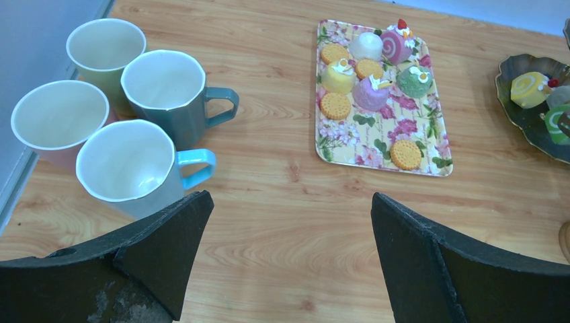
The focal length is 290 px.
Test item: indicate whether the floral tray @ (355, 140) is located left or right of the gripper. My answer: right.
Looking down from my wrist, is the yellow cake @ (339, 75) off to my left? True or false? False.
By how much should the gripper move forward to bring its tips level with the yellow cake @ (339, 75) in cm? Around 31.4cm to go.
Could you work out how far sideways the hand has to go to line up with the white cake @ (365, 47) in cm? About 12.9cm to the right, I think.
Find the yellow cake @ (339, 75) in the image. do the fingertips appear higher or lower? The fingertips are lower in the image.
